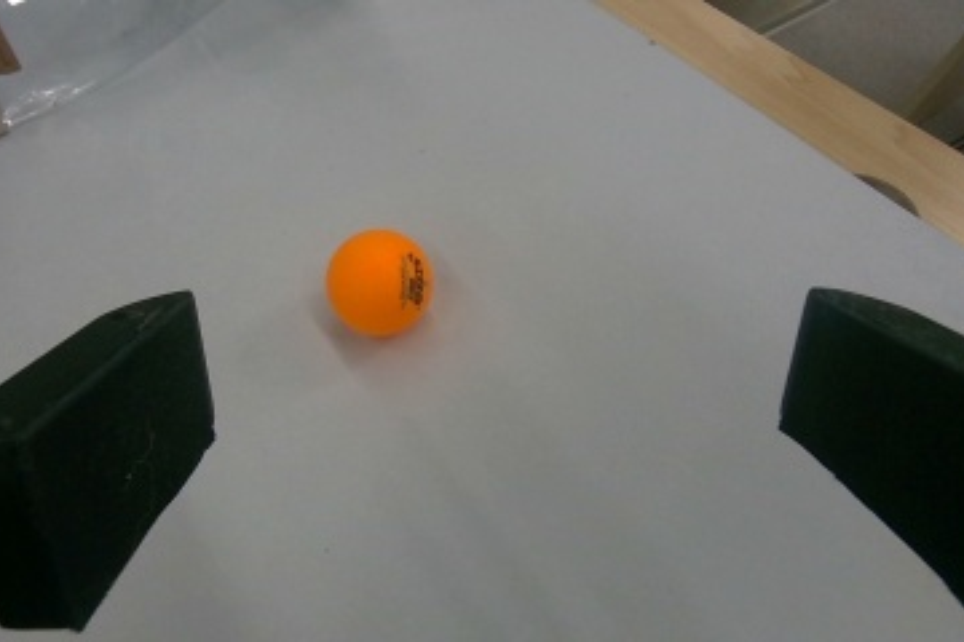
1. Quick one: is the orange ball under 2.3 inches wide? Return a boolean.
true
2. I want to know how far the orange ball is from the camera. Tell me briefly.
Close to 8.1 inches.
